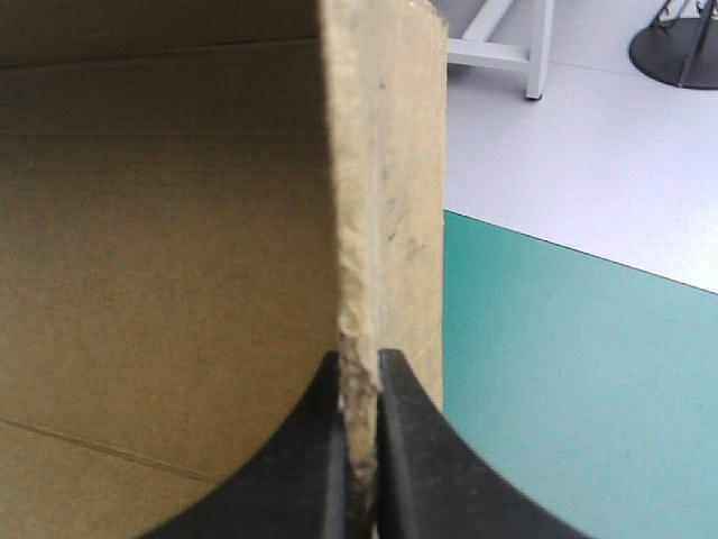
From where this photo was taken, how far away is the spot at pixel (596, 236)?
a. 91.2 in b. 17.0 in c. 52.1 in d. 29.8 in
c. 52.1 in
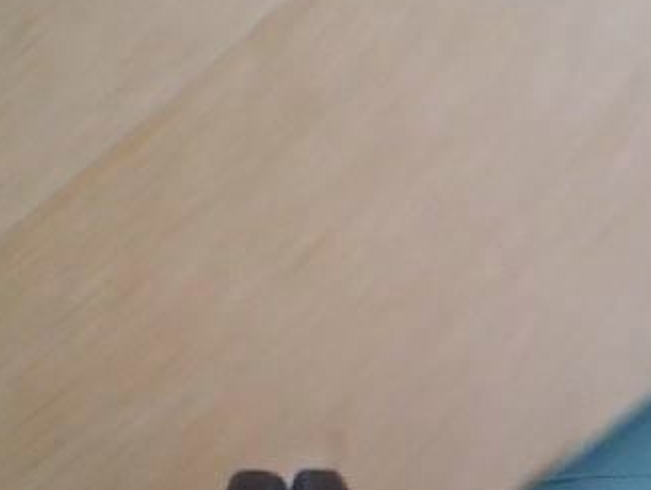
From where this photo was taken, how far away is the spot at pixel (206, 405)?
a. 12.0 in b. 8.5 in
b. 8.5 in
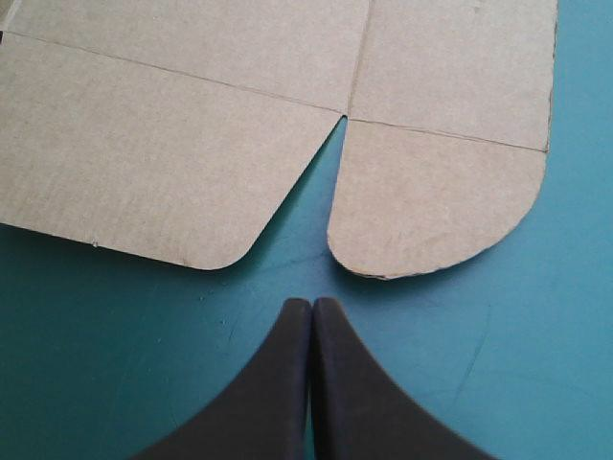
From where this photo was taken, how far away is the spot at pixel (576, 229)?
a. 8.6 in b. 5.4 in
a. 8.6 in
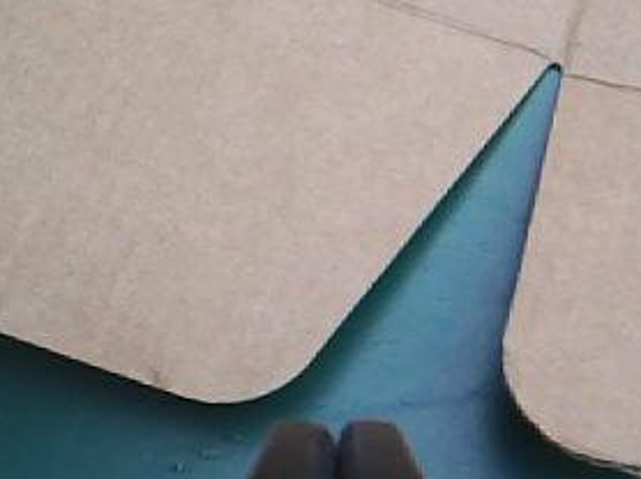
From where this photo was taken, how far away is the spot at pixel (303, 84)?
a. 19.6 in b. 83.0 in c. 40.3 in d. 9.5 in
d. 9.5 in
